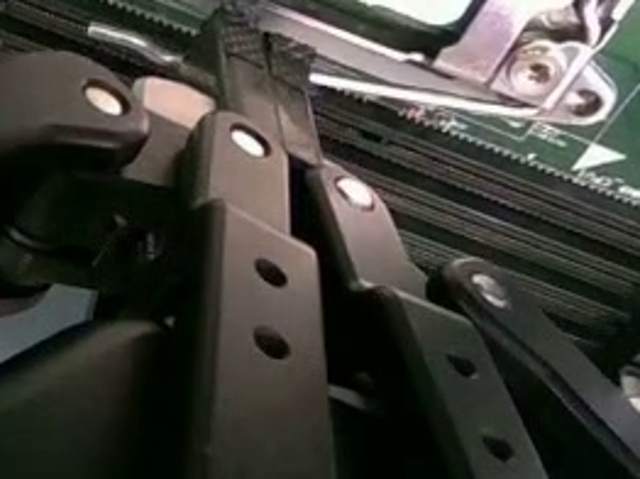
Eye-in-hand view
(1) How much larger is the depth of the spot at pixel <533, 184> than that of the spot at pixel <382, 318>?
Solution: 0.077 metres
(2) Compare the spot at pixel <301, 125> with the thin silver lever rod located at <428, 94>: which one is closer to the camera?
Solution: The spot at pixel <301, 125>
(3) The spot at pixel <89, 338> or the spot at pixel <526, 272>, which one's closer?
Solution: The spot at pixel <89, 338>
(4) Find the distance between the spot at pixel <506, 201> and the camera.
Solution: 0.183 metres
